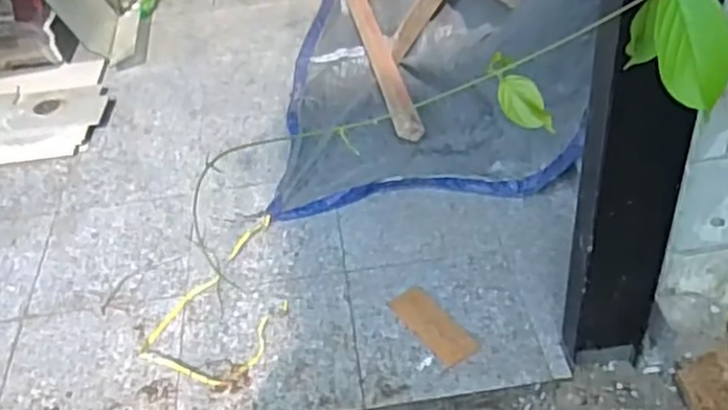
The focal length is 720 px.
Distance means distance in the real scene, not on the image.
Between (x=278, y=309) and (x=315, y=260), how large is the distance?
0.535ft

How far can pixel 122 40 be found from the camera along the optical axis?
2.60 metres

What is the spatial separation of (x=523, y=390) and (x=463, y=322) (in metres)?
0.20

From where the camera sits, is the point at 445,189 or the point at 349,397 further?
the point at 445,189

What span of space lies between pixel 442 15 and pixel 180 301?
1256mm

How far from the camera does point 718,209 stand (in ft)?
4.36

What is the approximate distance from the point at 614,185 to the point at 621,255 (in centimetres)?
16.5

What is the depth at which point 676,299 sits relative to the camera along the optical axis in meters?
1.45

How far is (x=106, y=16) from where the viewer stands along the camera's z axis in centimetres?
274.0

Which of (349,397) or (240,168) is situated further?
(240,168)

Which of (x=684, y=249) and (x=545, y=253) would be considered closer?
(x=684, y=249)

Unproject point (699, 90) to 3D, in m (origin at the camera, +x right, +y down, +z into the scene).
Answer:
(0.262, -0.089, 0.559)

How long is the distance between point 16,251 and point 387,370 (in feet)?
3.46

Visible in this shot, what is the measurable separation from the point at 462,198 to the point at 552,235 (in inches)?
10.13

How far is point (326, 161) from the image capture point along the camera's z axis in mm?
2060

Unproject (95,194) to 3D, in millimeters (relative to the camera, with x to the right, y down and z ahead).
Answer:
(-759, -31, 2024)

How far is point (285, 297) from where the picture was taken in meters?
1.69

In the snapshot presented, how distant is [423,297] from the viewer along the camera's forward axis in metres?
1.65

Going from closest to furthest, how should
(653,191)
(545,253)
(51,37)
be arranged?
(653,191) < (545,253) < (51,37)

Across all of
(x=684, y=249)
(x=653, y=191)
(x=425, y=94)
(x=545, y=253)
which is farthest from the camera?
(x=425, y=94)

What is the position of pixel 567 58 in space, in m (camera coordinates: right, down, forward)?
(0.437, -0.316, 1.539)

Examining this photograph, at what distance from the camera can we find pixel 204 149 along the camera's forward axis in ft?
7.06

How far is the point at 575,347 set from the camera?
1426 mm
